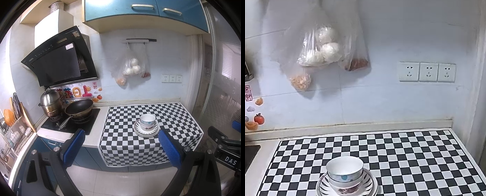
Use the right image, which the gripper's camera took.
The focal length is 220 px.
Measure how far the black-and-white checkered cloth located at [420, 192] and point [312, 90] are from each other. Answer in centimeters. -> 60.0 cm
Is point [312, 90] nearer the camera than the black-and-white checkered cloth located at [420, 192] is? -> no
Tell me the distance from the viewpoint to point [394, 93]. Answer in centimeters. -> 93.9 cm
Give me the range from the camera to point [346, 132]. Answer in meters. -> 0.992 m
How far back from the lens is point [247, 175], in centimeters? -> 73.9 cm
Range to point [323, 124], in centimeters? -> 99.3 cm
